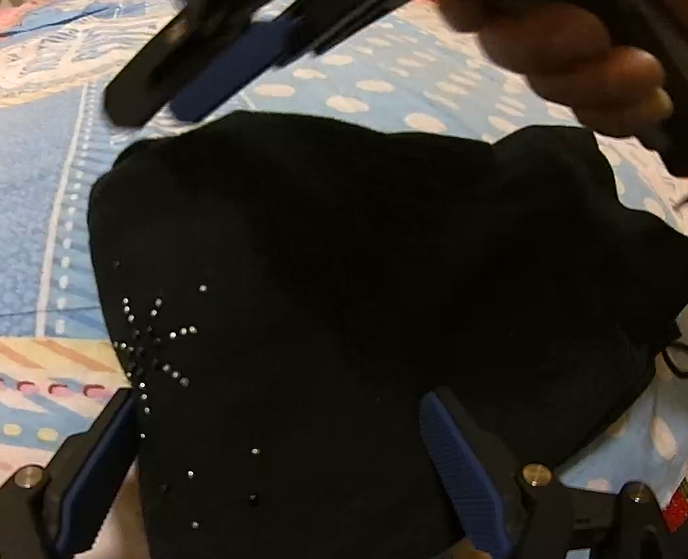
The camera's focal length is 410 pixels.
- How far off is the rhinestone motif from whoever took this picture, in centimetres?
- roughly 10.9 centimeters
- Could you check if pixel <590, 376> is closer to the camera than 30 centimeters? (Y/N)
- Y
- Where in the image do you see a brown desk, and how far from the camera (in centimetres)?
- No brown desk in view, so I can't say.
